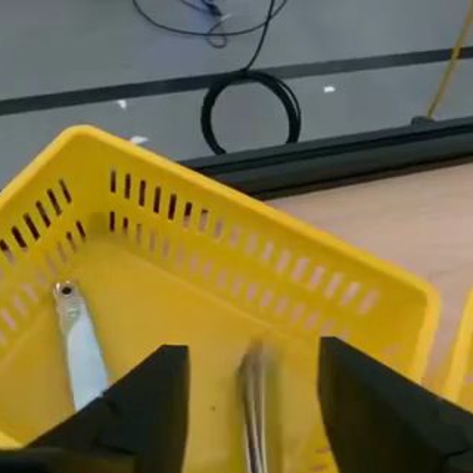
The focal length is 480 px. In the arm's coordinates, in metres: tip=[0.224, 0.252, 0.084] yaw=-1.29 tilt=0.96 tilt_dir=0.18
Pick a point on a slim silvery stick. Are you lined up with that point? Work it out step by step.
Slim silvery stick: at (254, 428)
Where the gripper would land if lowered straight down: (202, 449)
Error right in the picture ≈ 0.019 m
Error up in the picture ≈ 0.008 m
Picture right, in the arm's axes = (cos(yaw), sin(yaw)) = (cos(-1.29), sin(-1.29)) = (0.277, -0.961)
Picture up, in the arm's axes = (-sin(yaw), cos(yaw)) = (0.961, 0.277)
Move = error right * picture right + error up * picture up = 0.019 * (0.277, -0.961) + 0.008 * (0.961, 0.277) = (0.013, -0.016) m
Goal = tip + move = (0.224, 0.252) + (0.013, -0.016) = (0.237, 0.236) m
Distance to move = sqrt(0.013^2 + (-0.016)^2) = 0.021 m
Lined up (within 0.02 m)? 0.021 >= 0.02, so no
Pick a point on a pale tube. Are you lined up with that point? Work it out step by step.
Pale tube: at (81, 354)
Where the gripper would land if lowered straight down: (202, 449)
Error right in the picture ≈ -0.049 m
Error up in the picture ≈ 0.033 m
Picture right, in the arm's axes = (cos(yaw), sin(yaw)) = (cos(-1.29), sin(-1.29)) = (0.277, -0.961)
Picture up, in the arm's axes = (-sin(yaw), cos(yaw)) = (0.961, 0.277)
Move = error right * picture right + error up * picture up = -0.049 * (0.277, -0.961) + 0.033 * (0.961, 0.277) = (0.018, 0.056) m
Goal = tip + move = (0.224, 0.252) + (0.018, 0.056) = (0.242, 0.308) m
Distance to move = sqrt(0.018^2 + 0.056^2) = 0.059 m
Lined up (within 0.02 m)? 0.059 >= 0.02, so no
